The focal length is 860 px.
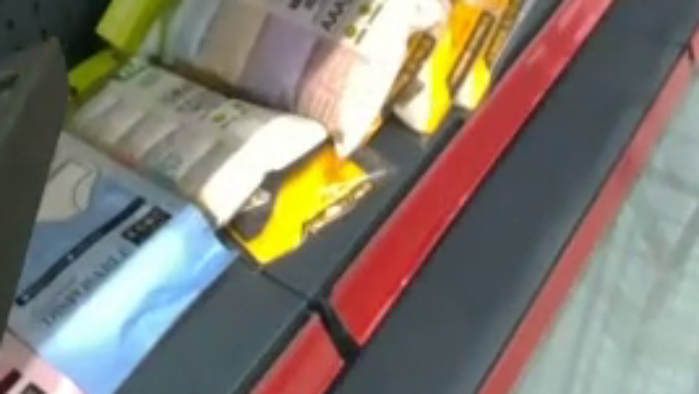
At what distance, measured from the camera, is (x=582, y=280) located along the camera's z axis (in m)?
1.146

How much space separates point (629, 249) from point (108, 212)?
84.9 cm

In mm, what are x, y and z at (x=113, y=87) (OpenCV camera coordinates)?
(-170, -79, 611)

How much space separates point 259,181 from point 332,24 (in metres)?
0.123

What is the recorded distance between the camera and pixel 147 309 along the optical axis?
48.9 centimetres

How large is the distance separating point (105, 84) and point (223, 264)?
20.7 centimetres

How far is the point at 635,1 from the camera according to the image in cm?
131.1

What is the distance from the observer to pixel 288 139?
55.7 cm

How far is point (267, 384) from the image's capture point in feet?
1.642

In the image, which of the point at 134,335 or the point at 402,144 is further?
the point at 402,144

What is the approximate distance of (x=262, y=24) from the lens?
0.604 metres

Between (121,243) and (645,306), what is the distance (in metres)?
0.819

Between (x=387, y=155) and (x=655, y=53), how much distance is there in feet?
2.588

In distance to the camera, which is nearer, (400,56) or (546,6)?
(400,56)

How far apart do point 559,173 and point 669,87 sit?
259 mm

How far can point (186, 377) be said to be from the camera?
19.45 inches

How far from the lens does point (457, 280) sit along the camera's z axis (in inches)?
39.13

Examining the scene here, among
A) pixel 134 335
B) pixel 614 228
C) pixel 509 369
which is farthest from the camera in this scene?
pixel 614 228

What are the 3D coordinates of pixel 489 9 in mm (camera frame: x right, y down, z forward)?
(100, -135, 609)

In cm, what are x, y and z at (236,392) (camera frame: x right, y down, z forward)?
(-6.4, 10.8, 49.4)

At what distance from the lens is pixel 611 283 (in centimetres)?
114.5

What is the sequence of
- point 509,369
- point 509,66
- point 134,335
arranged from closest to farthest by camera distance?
point 134,335 < point 509,66 < point 509,369
